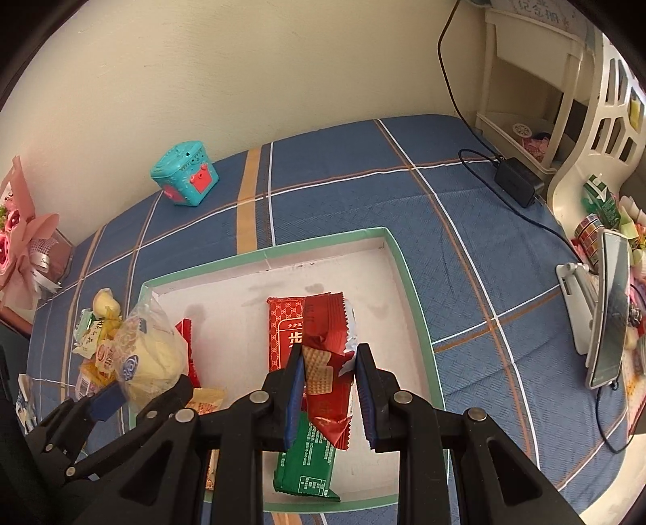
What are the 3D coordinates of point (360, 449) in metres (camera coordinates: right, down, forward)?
(0.026, 0.132, 0.166)

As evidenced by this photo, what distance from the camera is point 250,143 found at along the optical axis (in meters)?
0.409

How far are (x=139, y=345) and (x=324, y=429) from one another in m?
0.115

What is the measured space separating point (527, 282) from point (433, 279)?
0.116 m

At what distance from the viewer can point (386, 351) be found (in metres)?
0.202

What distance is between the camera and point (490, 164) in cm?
29.7

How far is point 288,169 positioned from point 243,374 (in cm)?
28.2

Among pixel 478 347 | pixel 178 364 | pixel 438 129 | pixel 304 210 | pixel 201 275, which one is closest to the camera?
pixel 178 364

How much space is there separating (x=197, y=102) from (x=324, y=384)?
48.6 cm

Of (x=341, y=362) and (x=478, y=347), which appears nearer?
(x=341, y=362)

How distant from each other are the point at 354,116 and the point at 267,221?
0.297 metres

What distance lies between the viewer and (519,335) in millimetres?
184

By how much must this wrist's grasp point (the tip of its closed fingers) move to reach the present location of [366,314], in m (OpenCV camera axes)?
(0.034, -0.010, 0.091)

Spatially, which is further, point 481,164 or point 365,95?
point 365,95

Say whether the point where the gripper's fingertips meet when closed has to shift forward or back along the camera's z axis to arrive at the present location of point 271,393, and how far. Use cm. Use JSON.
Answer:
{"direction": "back", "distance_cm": 5.0}

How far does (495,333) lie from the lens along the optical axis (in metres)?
0.191

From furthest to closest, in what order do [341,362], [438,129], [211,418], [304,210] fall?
[438,129]
[304,210]
[341,362]
[211,418]

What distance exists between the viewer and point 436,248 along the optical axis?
0.790 feet

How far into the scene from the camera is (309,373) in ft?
0.359

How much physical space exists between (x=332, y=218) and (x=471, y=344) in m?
0.196

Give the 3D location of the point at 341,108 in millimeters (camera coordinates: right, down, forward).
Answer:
(26, -330, 382)

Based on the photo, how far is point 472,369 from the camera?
181mm

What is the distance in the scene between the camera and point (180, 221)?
1.075 ft

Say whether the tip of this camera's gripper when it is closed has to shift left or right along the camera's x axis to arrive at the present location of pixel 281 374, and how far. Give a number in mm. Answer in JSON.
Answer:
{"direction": "left", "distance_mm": 19}

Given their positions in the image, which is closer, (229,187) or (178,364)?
(178,364)

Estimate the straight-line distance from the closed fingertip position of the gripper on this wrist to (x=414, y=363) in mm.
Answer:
100

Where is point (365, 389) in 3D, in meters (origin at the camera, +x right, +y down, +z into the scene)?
(0.014, 0.039, 0.086)
